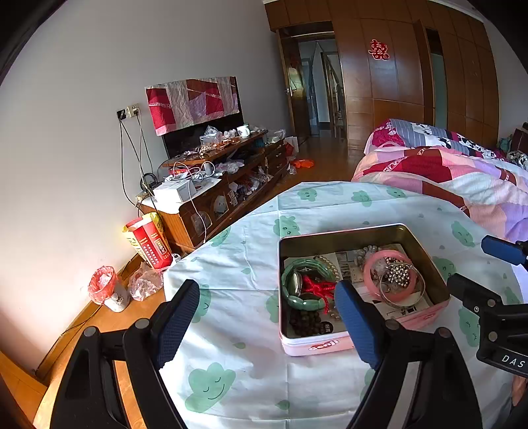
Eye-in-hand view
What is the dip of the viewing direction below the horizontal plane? 33 deg.
